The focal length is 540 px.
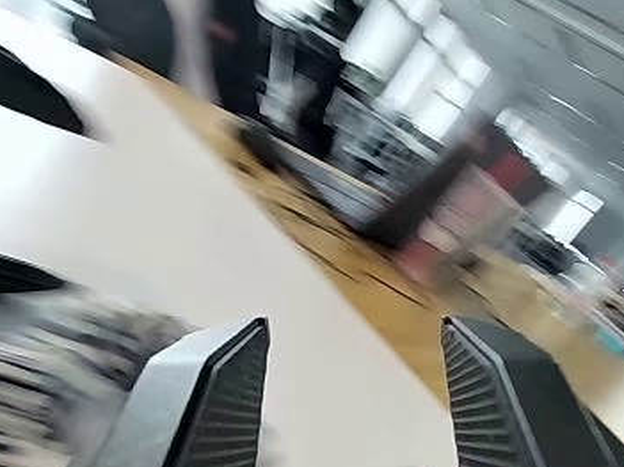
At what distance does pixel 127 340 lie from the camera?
0.266 metres

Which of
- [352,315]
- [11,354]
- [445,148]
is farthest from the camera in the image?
[445,148]

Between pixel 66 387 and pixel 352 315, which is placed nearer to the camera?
pixel 66 387

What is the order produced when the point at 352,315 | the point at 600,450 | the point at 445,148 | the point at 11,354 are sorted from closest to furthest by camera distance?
the point at 600,450, the point at 11,354, the point at 352,315, the point at 445,148

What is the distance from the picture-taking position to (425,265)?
2.493ft

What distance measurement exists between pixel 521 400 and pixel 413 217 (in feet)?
2.400

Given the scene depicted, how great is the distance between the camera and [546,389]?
0.066 meters

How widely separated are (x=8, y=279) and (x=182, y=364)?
0.668 feet

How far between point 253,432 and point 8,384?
0.516 feet

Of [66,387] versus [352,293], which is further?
[352,293]

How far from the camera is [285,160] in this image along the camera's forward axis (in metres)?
0.827

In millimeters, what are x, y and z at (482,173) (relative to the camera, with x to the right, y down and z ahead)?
(232, -81, 729)

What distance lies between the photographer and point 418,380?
442mm

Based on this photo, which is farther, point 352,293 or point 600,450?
point 352,293

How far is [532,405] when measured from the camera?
0.063 meters

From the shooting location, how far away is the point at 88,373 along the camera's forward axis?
23.2 centimetres

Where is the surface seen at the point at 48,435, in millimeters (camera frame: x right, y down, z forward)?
(-93, 73, 195)

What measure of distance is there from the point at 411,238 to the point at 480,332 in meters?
0.746

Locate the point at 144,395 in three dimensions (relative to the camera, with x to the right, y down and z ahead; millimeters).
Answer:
(-22, 21, 71)

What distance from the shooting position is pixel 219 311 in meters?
0.360

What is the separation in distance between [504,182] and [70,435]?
2.142 ft

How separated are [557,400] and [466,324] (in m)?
0.025

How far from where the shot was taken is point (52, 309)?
0.262 metres
